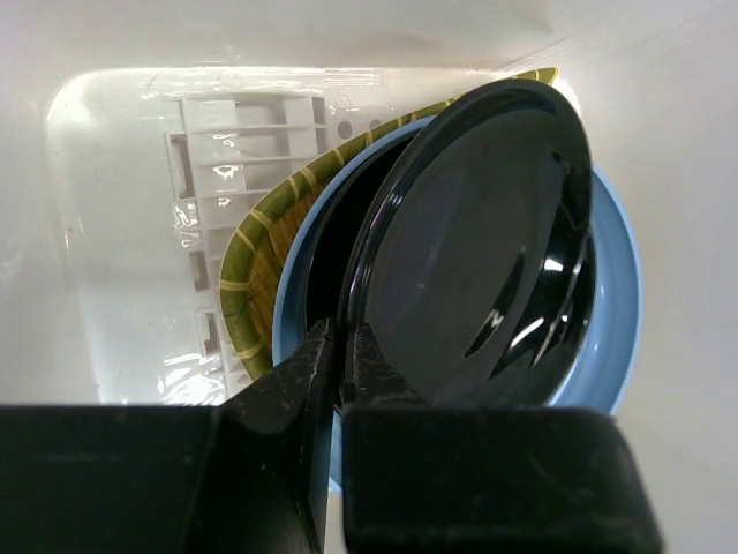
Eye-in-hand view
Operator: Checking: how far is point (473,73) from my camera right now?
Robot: About 25.6 centimeters.
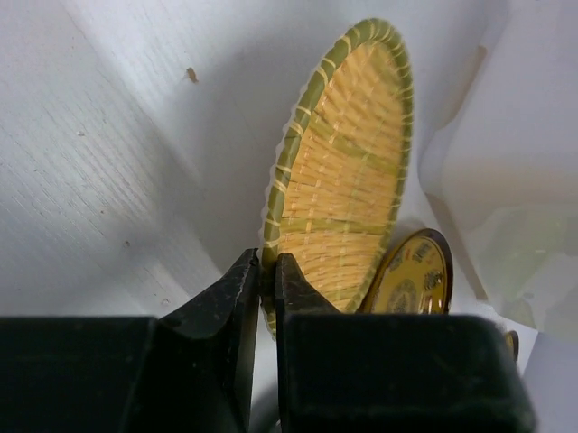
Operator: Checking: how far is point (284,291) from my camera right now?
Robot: About 9.8 centimeters.
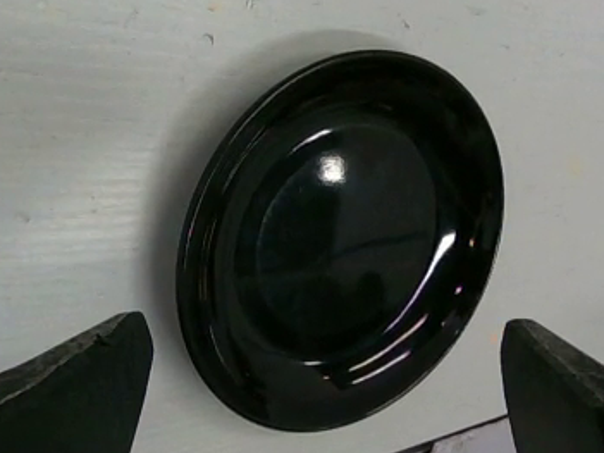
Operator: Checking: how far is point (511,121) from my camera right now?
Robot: About 30.5 centimeters.
